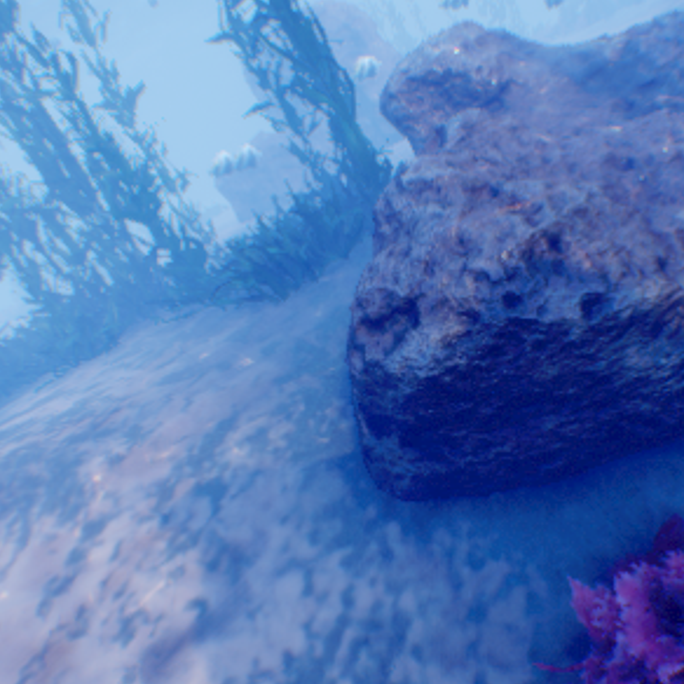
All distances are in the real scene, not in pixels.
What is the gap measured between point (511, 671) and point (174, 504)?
11.3 ft

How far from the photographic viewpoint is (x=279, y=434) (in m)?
7.13

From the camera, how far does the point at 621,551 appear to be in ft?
15.8

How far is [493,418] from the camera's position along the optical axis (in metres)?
5.42

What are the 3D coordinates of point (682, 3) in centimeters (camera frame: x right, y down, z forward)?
(825, -808, 1767)

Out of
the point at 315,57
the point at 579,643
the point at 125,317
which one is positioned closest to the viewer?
the point at 579,643

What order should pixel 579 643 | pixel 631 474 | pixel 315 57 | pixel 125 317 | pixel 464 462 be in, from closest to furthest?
pixel 579 643
pixel 631 474
pixel 464 462
pixel 315 57
pixel 125 317

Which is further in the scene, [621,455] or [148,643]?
[148,643]

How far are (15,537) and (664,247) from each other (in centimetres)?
624

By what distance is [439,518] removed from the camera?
577 cm

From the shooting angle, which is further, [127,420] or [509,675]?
[127,420]

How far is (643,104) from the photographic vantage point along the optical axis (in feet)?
25.2

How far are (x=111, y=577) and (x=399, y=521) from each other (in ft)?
8.13

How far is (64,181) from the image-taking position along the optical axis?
42.5 ft

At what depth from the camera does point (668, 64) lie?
25.9 feet

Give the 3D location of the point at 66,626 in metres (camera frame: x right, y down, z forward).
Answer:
(-2.16, 2.30, 6.17)

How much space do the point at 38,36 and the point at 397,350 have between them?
921 centimetres

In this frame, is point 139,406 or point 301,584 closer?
point 301,584

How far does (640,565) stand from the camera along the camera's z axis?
4.27 metres

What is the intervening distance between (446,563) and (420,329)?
1.77 m

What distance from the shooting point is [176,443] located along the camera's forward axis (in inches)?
297

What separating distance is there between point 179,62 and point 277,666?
8131 cm

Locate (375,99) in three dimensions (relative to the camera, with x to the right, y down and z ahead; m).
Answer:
(1.09, -6.74, 21.61)
